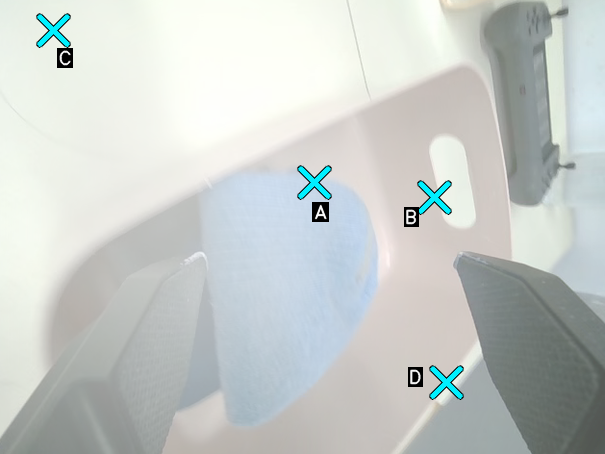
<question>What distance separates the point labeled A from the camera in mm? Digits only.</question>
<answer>156</answer>
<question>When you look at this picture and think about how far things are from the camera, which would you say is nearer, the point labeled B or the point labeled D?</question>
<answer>point labeled D</answer>
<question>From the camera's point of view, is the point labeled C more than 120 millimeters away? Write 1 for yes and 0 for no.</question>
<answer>1</answer>
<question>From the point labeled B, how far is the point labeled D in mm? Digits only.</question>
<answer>126</answer>
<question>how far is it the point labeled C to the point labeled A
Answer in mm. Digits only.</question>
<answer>126</answer>
